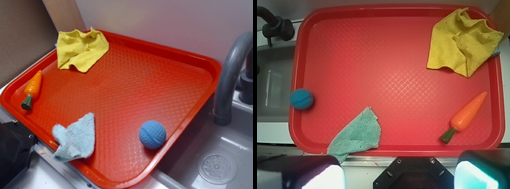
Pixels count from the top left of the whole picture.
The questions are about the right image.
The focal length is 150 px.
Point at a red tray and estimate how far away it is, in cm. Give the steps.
Position in the image: (393, 81)
Edge pixels: (292, 79), (501, 81)
Apparent size = sqrt((501 - 292)**2 + (81 - 79)**2) = 209 px
True size ~ 47.1 cm
Distance = focal length * true size / apparent size = 150 * 47.1 / 209 = 33.8 cm
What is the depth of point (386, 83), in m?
0.338
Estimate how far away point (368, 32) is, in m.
0.352
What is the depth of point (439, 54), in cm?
33.6
